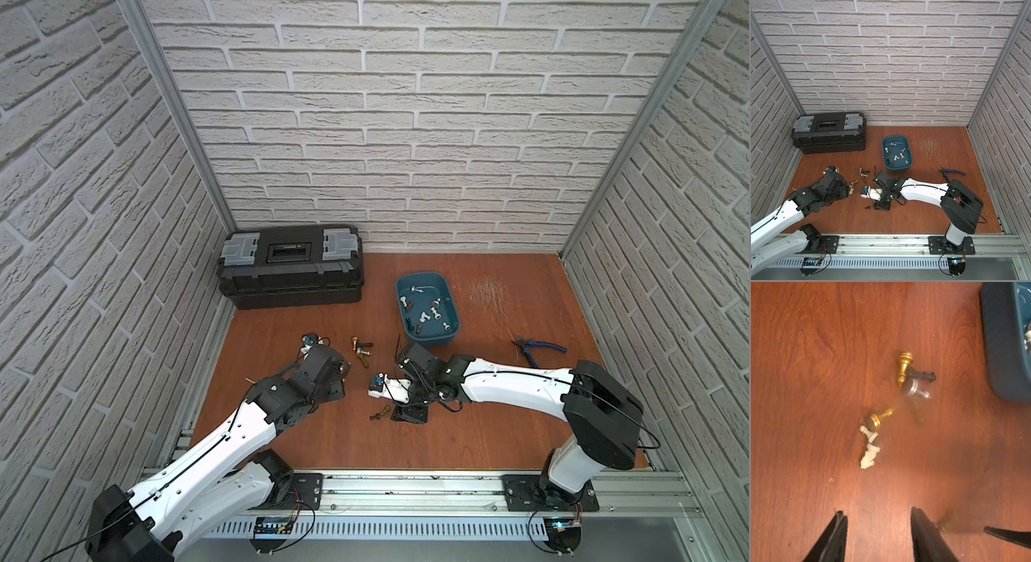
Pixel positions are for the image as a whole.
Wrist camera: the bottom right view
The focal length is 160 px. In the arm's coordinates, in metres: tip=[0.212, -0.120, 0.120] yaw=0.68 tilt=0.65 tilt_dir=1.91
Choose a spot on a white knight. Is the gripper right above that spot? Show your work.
White knight: at (869, 456)
Spot straight below the gripper: (860, 477)
Gap right in the image ≈ 0.010 m
Gap up in the image ≈ 0.025 m
Image right, in the arm's axes = (cos(yaw), sin(yaw)) = (cos(0.68), sin(0.68)) = (0.778, 0.629)
Image up, in the arm's axes = (-sin(yaw), cos(yaw)) = (-0.629, 0.778)
Move = gap right × image right + gap up × image up = 0.010 × (0.778, 0.629) + 0.025 × (-0.629, 0.778) = (-0.008, 0.026) m
New position = tip + move = (0.212, -0.120) + (-0.008, 0.026) = (0.204, -0.094) m
Distance to move = √((-0.008)² + 0.026²) = 0.027 m
Lined up (within 0.02 m)? 0.027 ≥ 0.02, so no
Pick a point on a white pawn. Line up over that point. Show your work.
White pawn: at (868, 432)
Spot straight below the gripper: (860, 477)
Gap right in the image ≈ 0.008 m
Gap up in the image ≈ 0.055 m
Image right, in the arm's axes = (cos(yaw), sin(yaw)) = (cos(0.68), sin(0.68)) = (0.778, 0.629)
Image up, in the arm's axes = (-sin(yaw), cos(yaw)) = (-0.629, 0.778)
Move = gap right × image right + gap up × image up = 0.008 × (0.778, 0.629) + 0.055 × (-0.629, 0.778) = (-0.028, 0.048) m
New position = tip + move = (0.212, -0.120) + (-0.028, 0.048) = (0.184, -0.072) m
Distance to move = √((-0.028)² + 0.048²) = 0.056 m
Lined up before the move (within 0.02 m)? 0.056 ≥ 0.02, so no
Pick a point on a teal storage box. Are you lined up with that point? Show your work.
Teal storage box: at (999, 354)
Spot straight below the gripper: (860, 477)
Gap right in the image ≈ 0.210 m
Gap up in the image ≈ 0.169 m
Image right, in the arm's axes = (cos(yaw), sin(yaw)) = (cos(0.68), sin(0.68)) = (0.778, 0.629)
Image up, in the arm's axes = (-sin(yaw), cos(yaw)) = (-0.629, 0.778)
Move = gap right × image right + gap up × image up = 0.210 × (0.778, 0.629) + 0.169 × (-0.629, 0.778) = (0.057, 0.264) m
New position = tip + move = (0.212, -0.120) + (0.057, 0.264) = (0.269, 0.144) m
Distance to move = √(0.057² + 0.264²) = 0.270 m
Lined up (within 0.02 m)? 0.270 ≥ 0.02, so no
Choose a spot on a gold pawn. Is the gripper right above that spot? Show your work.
Gold pawn: at (903, 366)
Spot straight below the gripper: (860, 477)
Gap right in the image ≈ 0.058 m
Gap up in the image ≈ 0.145 m
Image right, in the arm's axes = (cos(yaw), sin(yaw)) = (cos(0.68), sin(0.68)) = (0.778, 0.629)
Image up, in the arm's axes = (-sin(yaw), cos(yaw)) = (-0.629, 0.778)
Move = gap right × image right + gap up × image up = 0.058 × (0.778, 0.629) + 0.145 × (-0.629, 0.778) = (-0.046, 0.149) m
New position = tip + move = (0.212, -0.120) + (-0.046, 0.149) = (0.166, 0.029) m
Distance to move = √((-0.046)² + 0.149²) = 0.156 m
Lined up (within 0.02 m)? 0.156 ≥ 0.02, so no
